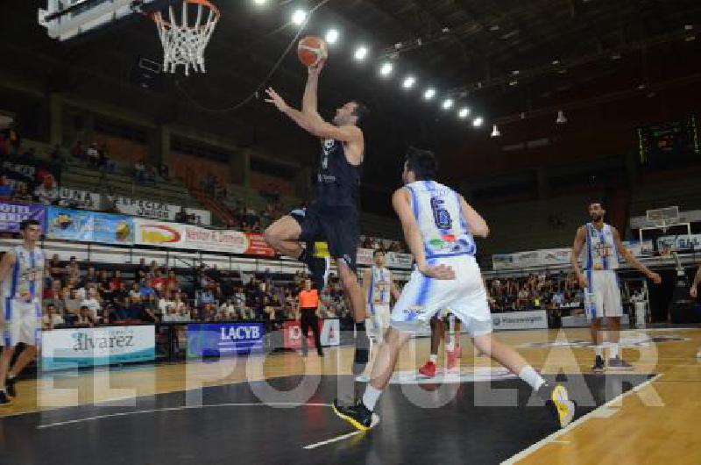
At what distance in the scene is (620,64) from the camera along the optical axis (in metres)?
31.1

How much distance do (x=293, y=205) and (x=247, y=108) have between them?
497cm

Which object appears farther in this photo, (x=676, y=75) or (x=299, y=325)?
(x=676, y=75)

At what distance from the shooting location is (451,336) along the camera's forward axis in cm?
856

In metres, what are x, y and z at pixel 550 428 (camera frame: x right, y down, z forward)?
(1.27, 1.24, 3.77)

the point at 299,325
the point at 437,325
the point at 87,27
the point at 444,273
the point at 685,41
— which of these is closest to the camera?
the point at 444,273

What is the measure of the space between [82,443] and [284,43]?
65.0 ft

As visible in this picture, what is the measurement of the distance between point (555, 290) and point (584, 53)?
1107cm

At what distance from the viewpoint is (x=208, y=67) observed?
22.8 m

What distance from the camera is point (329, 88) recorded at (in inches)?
1013

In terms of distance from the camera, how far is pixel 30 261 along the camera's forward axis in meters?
7.18

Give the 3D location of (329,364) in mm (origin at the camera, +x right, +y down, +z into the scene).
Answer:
(-378, 2319, 10461)

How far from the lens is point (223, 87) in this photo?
81.6 ft

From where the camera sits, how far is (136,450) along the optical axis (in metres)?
3.73

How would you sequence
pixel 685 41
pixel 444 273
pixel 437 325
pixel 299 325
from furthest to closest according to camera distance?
pixel 685 41
pixel 299 325
pixel 437 325
pixel 444 273

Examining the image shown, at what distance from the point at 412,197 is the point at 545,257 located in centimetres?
2635

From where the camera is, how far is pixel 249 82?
80.9ft

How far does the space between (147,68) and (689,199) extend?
26091 millimetres

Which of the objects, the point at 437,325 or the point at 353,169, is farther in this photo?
the point at 437,325

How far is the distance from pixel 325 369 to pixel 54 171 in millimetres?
12070

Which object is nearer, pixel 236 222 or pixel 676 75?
pixel 236 222

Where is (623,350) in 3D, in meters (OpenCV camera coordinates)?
(4.57, 1.97, 9.95)

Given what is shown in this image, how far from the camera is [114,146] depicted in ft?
76.8
